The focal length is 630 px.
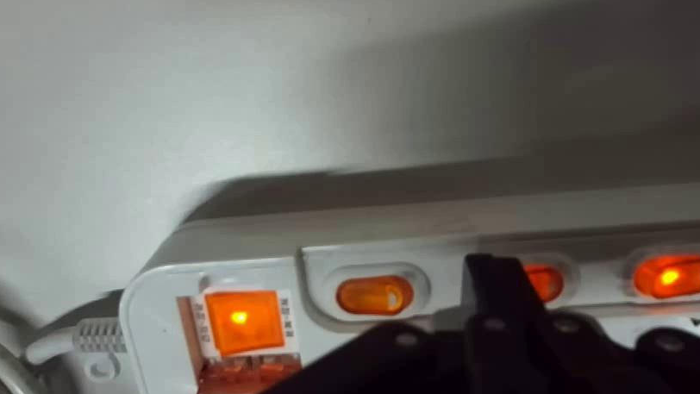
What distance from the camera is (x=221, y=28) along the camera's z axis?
19.5cm

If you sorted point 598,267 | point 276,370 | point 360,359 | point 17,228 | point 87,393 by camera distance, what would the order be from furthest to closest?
1. point 87,393
2. point 17,228
3. point 276,370
4. point 598,267
5. point 360,359

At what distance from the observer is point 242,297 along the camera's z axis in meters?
0.18

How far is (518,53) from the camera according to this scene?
19.1 cm

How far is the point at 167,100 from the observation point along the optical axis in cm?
20.4

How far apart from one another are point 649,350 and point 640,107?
0.335 ft

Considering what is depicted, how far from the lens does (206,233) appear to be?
0.20 meters

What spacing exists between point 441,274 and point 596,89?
0.08 m

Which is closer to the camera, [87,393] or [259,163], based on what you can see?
[259,163]

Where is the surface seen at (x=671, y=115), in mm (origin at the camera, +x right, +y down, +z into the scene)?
(100, -25, 194)

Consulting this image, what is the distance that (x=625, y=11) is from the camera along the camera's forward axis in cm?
18.5

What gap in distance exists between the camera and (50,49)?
0.20 m

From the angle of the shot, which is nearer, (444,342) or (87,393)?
(444,342)

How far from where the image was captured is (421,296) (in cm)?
17.7

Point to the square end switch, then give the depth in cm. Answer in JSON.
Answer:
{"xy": [246, 322], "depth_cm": 18.5}

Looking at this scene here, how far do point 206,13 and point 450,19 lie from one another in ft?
0.24

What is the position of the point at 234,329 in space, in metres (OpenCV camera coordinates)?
(-0.034, 0.039, 0.187)

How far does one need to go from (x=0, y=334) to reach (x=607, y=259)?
21.6 cm
